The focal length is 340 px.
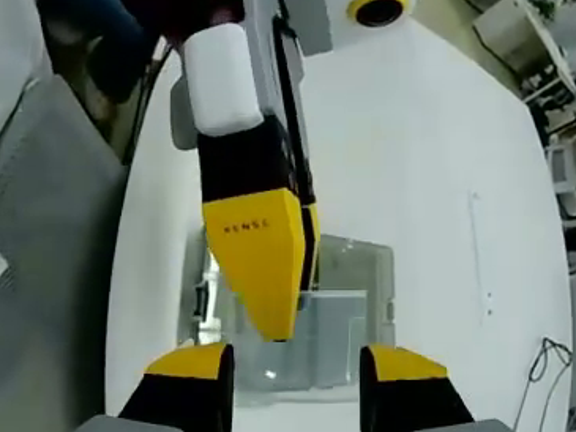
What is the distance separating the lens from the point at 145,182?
0.324 meters

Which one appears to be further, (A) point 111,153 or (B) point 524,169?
(B) point 524,169

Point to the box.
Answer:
[335,301]

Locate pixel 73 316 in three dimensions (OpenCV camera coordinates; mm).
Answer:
(-196, 94, 250)

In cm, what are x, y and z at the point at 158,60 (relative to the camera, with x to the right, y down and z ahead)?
(-17.6, -20.6, 38.9)

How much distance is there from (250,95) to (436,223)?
490 millimetres

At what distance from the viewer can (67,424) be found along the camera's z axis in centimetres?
20.6

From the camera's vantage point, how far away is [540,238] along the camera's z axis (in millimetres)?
718

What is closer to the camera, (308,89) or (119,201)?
(119,201)

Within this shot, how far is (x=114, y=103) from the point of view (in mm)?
925

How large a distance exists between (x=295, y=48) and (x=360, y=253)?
27.5 centimetres

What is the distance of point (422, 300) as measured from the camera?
449 mm

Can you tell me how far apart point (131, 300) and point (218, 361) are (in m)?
0.235

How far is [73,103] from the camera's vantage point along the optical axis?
0.666 feet

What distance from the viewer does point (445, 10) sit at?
9.550ft

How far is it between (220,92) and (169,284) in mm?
258

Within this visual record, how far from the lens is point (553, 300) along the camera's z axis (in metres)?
0.683

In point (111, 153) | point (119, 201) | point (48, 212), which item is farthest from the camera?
point (119, 201)
